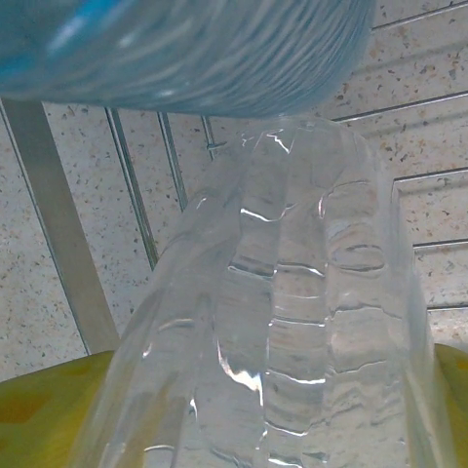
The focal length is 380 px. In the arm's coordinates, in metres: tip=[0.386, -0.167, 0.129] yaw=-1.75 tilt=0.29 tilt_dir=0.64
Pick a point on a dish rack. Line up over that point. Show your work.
Dish rack: pixel (457, 92)
Spot straight below the gripper: (308, 239)
Error right in the picture ≈ 0.064 m
Error up in the picture ≈ 0.073 m
Picture right, in the arm's axes = (cos(yaw), sin(yaw)) = (cos(-1.75), sin(-1.75)) = (-0.178, -0.984)
Picture up, in the arm's axes = (-sin(yaw), cos(yaw)) = (0.984, -0.178)
Move = error right × picture right + error up × picture up = 0.064 × (-0.178, -0.984) + 0.073 × (0.984, -0.178) = (0.060, -0.076) m
Goal = tip + move = (0.386, -0.167) + (0.060, -0.076) = (0.446, -0.243) m
Length of the move = √(0.060² + (-0.076)²) = 0.097 m
Lined up before the move (within 0.02 m)? 0.097 ≥ 0.02, so no
